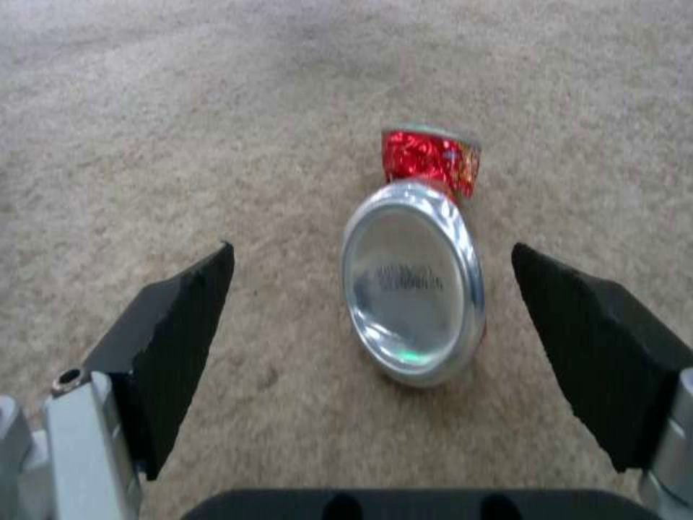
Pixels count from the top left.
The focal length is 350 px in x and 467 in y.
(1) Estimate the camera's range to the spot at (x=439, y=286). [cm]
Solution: 11.8
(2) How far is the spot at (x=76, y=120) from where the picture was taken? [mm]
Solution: 290
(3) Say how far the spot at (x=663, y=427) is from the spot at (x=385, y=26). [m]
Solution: 0.381
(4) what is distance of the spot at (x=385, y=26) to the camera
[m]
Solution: 0.385
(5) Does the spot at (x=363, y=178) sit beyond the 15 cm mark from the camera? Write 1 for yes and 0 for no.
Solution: 1
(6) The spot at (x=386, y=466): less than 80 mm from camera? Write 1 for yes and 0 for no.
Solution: 0
